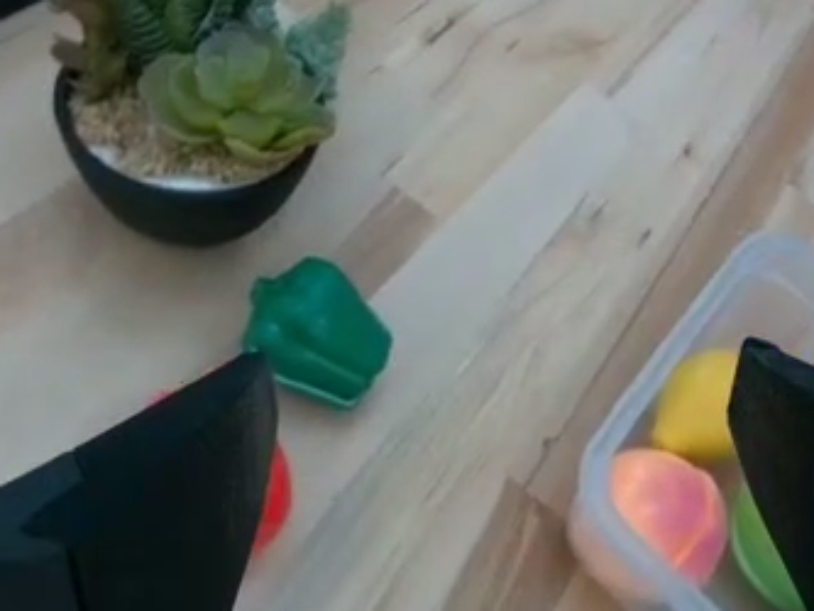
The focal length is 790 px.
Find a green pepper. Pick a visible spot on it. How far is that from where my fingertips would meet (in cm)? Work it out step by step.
Where the fingertips would meet: pixel (499, 384), depth ≈ 11.0 cm
Green pepper: pixel (316, 331), depth ≈ 28.6 cm
Ahead = object depth - fingertip depth = 28.6 - 11.0 = 17.6 cm
Right of the fingertips ≈ -4.9 cm
Down from the fingertips ≈ 1.2 cm
Straight-line distance = √(ahead² + right² + down²) = √(17.6² + (-4.9)² + 1.2²) = 18.3 cm
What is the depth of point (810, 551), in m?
0.087
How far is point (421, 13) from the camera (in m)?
0.463
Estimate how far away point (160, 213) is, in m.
0.293
